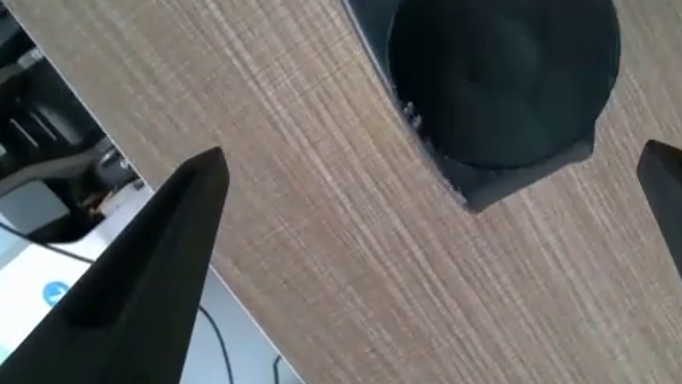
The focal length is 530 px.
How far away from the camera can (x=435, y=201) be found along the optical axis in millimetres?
206

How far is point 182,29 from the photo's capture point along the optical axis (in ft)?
0.653

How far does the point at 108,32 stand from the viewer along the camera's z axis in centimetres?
20.2

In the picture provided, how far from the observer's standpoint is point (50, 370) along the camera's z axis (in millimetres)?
75

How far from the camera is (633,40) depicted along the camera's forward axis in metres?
0.185

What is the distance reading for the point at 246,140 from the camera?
206 mm

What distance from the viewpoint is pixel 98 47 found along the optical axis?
0.666 ft

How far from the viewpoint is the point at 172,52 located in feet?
0.659

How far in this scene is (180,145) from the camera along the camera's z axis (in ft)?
0.683
